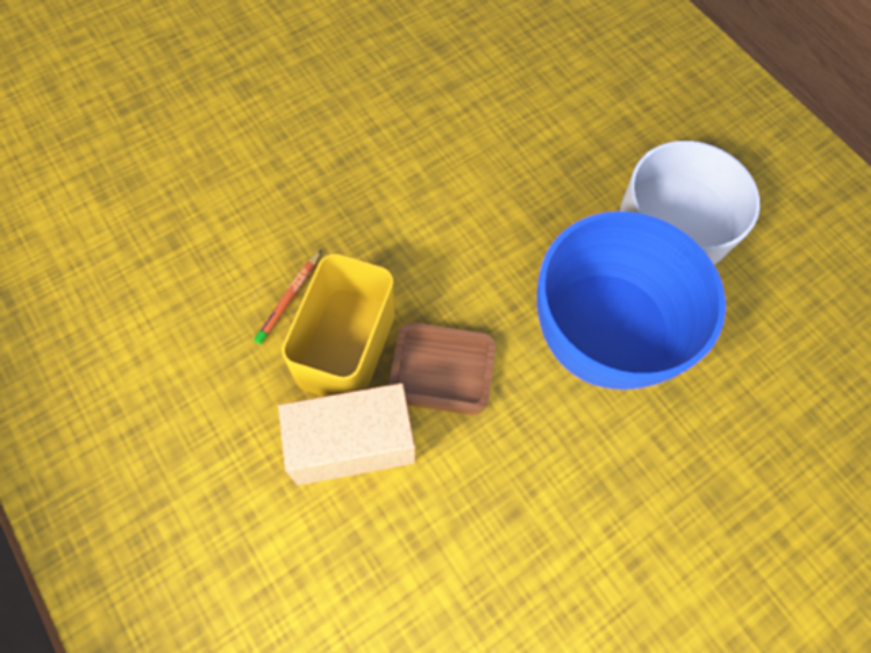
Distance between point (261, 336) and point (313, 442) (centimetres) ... 13.2
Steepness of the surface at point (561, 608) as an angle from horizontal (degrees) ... 0
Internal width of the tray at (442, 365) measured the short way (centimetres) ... 5.8
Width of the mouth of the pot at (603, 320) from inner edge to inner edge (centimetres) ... 14.0
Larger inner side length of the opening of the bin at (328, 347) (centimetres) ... 9.8
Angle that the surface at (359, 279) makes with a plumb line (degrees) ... 0
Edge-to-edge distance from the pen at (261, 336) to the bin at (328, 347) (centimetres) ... 2.6
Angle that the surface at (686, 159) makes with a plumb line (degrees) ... 3
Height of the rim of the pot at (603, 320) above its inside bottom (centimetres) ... 7.4
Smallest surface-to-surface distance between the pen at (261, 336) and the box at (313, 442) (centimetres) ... 7.8
